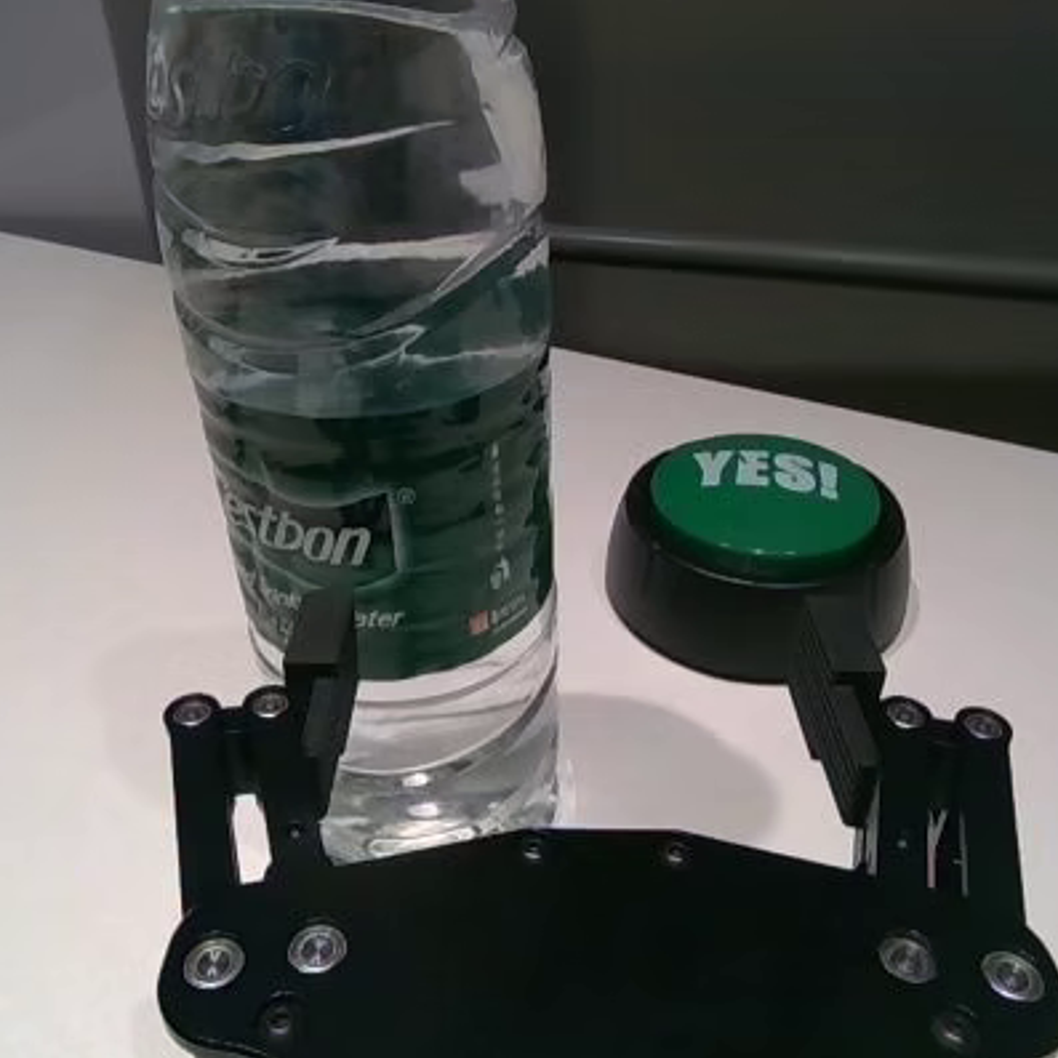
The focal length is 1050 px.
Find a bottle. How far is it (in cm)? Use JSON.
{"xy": [345, 129], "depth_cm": 14.2}
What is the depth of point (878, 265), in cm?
64.4
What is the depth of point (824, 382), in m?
0.92
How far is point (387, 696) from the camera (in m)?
0.19
